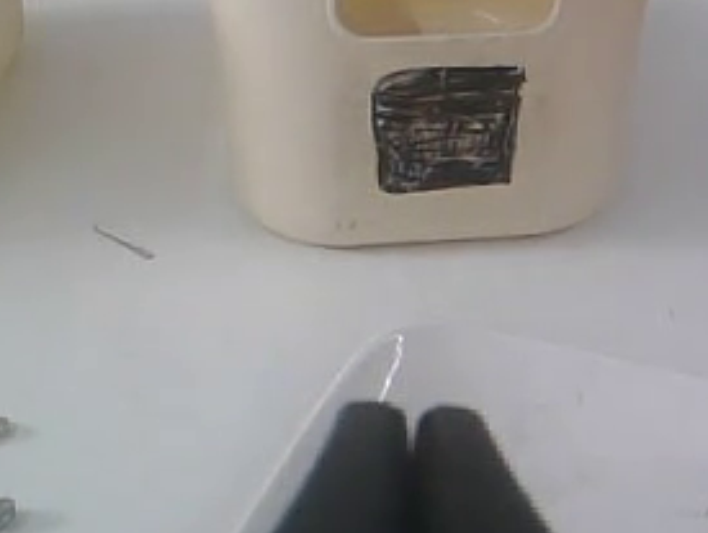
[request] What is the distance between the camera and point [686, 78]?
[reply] 0.580 m.
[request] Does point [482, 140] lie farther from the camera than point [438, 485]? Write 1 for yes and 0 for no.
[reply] 1
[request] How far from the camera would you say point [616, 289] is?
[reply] 0.442 m.
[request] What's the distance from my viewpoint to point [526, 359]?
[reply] 0.396 m.
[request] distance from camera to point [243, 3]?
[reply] 0.404 m.
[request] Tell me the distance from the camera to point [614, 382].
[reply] 0.387 m.
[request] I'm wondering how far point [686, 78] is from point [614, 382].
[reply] 0.240 m.
